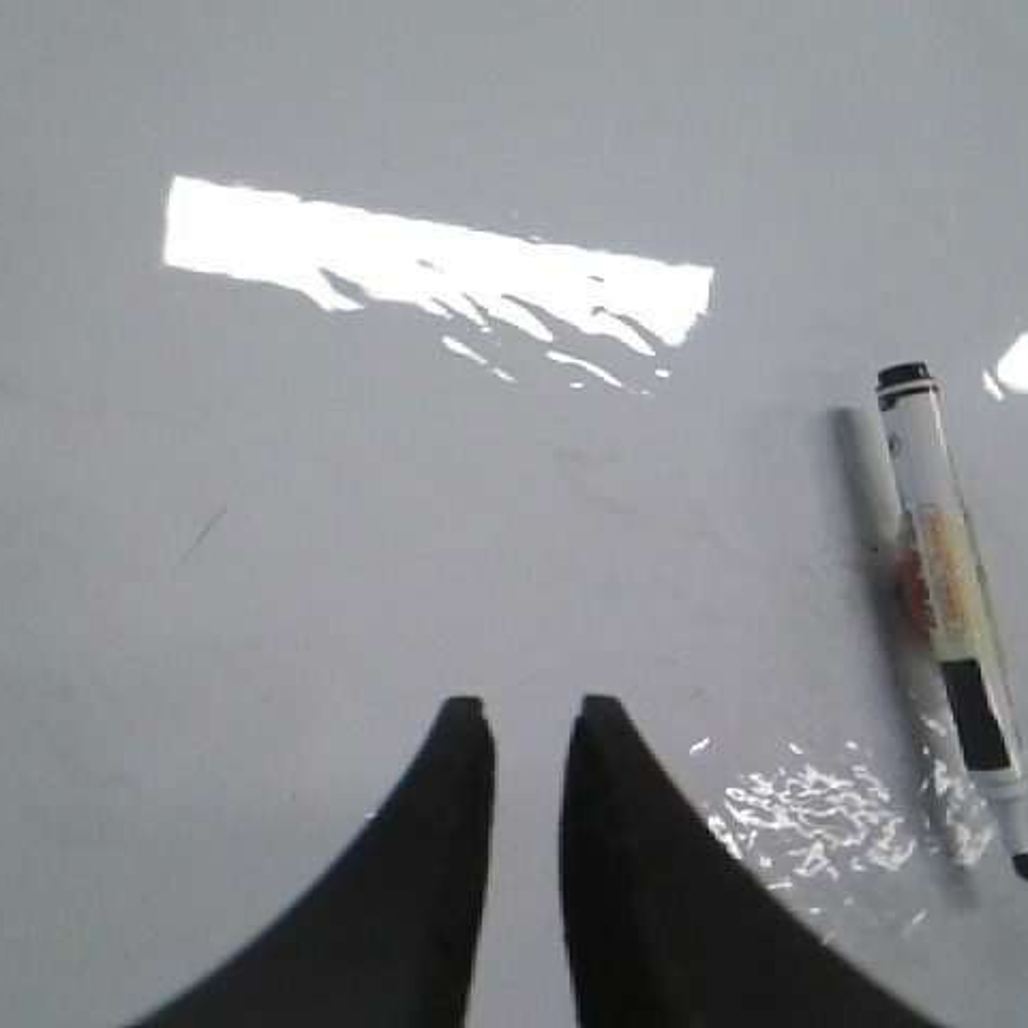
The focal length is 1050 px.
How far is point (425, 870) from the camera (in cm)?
8.2
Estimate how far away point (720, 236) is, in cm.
29.6
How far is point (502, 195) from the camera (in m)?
0.270
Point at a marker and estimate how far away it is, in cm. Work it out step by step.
Position in the image: (936, 525)
Edge pixels: (895, 367), (1026, 878)
Apparent size = sqrt((1026 - 895)^2 + (878 - 367)^2) = 528 px
True size: about 14.8 cm
Depth = focal length * true size / apparent size = 1050 * 14.8 / 528 = 29.4 cm
